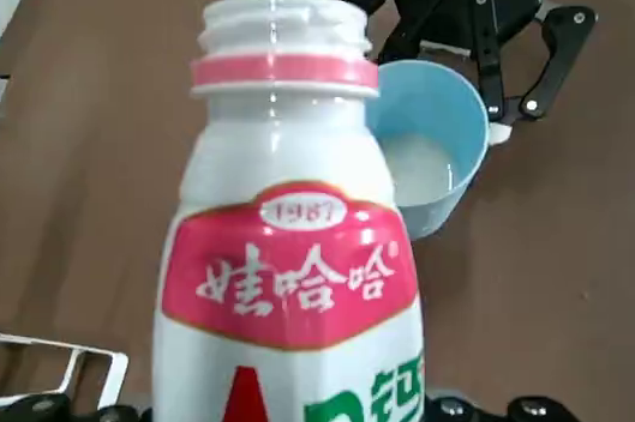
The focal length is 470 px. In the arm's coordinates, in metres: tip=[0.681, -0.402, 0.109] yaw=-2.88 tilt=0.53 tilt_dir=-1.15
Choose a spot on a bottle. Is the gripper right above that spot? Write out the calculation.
Bottle: pixel (288, 311)
Where the gripper would land: (317, 360)
Gap right in the image ≈ 0.008 m, after correcting for the viewing angle (in raw pixels, the point is left of the landing spot)
Gap up in the image ≈ 0.001 m
Image right, in the arm's axes = (cos(yaw), sin(yaw)) = (cos(-2.88), sin(-2.88)) = (-0.966, -0.259)
Image up, in the arm's axes = (-sin(yaw), cos(yaw)) = (0.259, -0.966)
Move = gap right × image right + gap up × image up = 0.008 × (-0.966, -0.259) + 0.001 × (0.259, -0.966) = (-0.007, -0.003) m
Target = tip + move = (0.681, -0.402) + (-0.007, -0.003) = (0.674, -0.405) m
Distance to move = √((-0.007)² + (-0.003)²) = 0.008 m
Lined up (within 0.02 m)? 0.008 < 0.02, so yes
